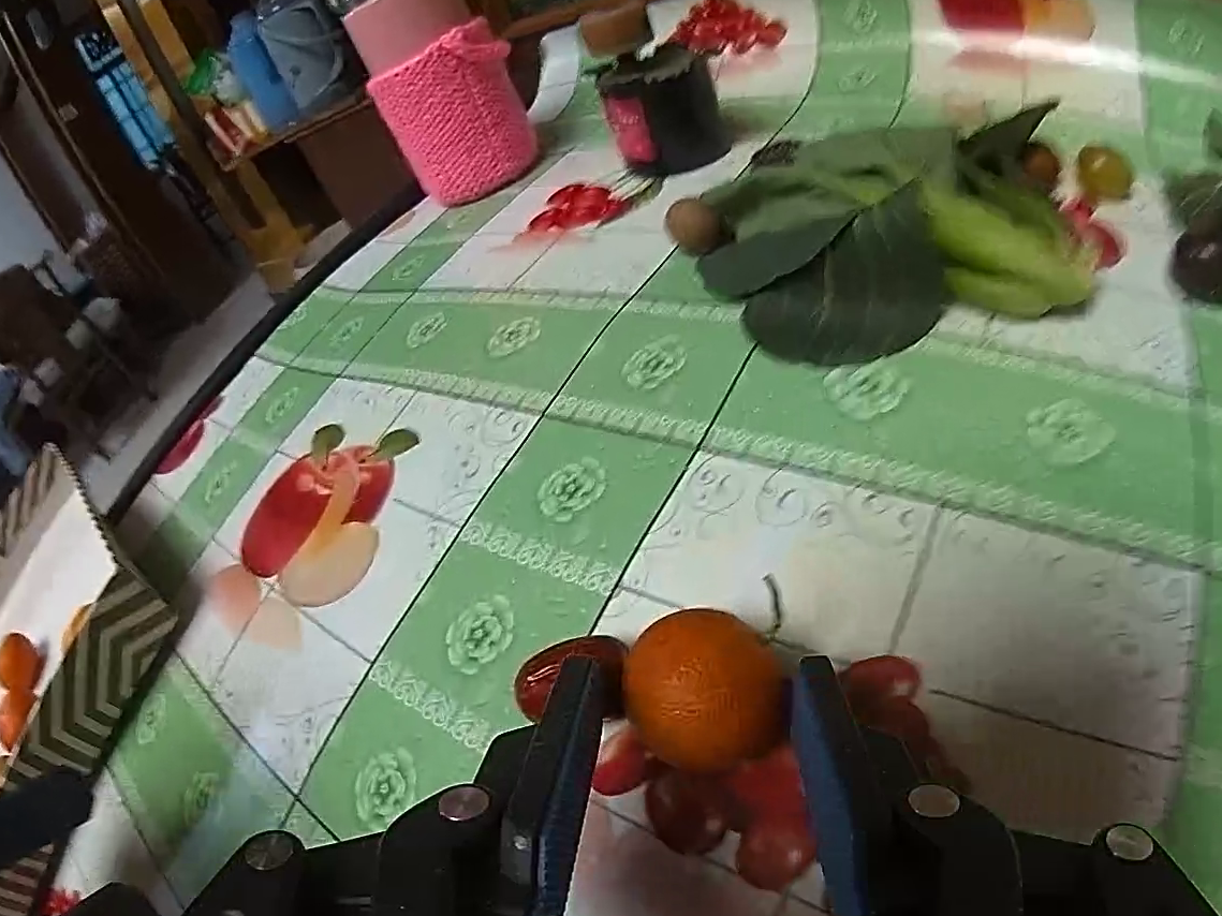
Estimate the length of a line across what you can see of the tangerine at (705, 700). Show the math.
True size ≈ 3.1 cm
Edges: (705, 607), (705, 774)
Apparent size = 774 - 607 = 167 px
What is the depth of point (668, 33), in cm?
37.0
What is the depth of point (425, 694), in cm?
15.9
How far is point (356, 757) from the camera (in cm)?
15.2
